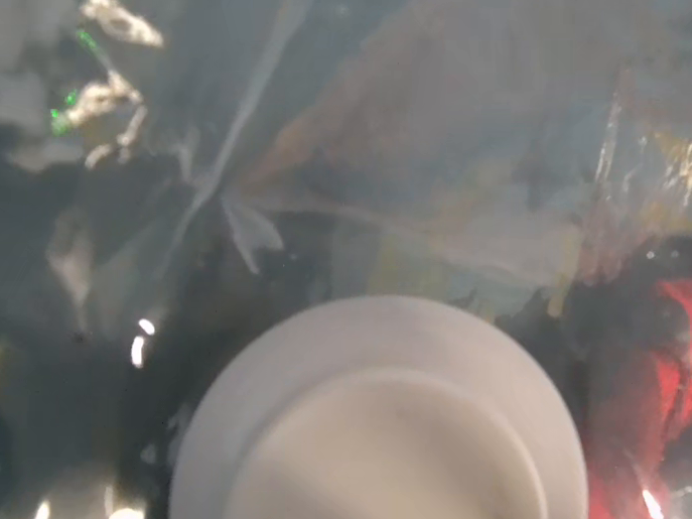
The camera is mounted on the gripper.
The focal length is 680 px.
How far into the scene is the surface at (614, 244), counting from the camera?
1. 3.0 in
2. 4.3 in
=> 2. 4.3 in
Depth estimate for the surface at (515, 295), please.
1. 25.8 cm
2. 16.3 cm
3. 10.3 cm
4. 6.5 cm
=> 3. 10.3 cm
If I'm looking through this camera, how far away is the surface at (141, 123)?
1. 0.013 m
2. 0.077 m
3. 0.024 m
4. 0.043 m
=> 2. 0.077 m
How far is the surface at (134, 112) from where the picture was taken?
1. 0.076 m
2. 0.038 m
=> 1. 0.076 m
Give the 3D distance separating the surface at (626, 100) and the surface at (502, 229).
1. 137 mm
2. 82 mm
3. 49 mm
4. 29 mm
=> 4. 29 mm
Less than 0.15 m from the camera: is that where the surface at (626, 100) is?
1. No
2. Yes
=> 2. Yes
